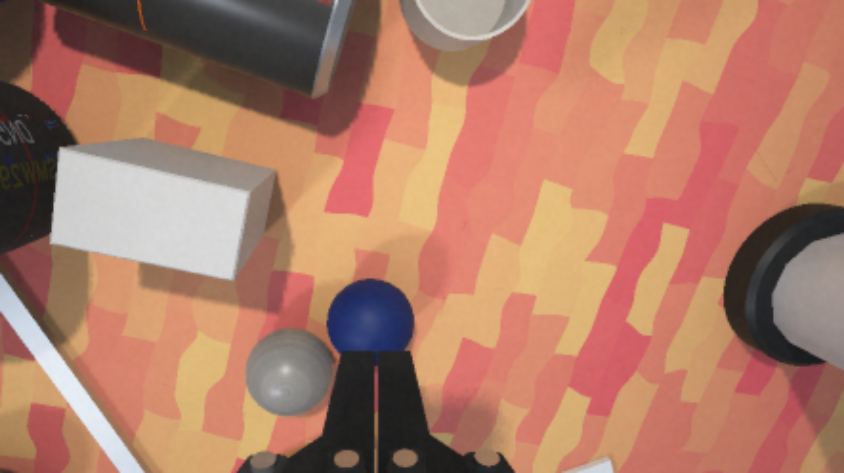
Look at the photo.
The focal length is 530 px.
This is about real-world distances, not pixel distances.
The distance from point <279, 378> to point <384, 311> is 0.057 metres.
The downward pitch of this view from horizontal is 74 deg.
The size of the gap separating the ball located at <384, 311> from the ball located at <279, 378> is 0.005 metres.
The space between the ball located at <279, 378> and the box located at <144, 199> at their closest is 0.045 metres.
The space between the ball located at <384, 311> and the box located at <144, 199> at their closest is 0.044 metres.
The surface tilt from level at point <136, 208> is 0 deg.
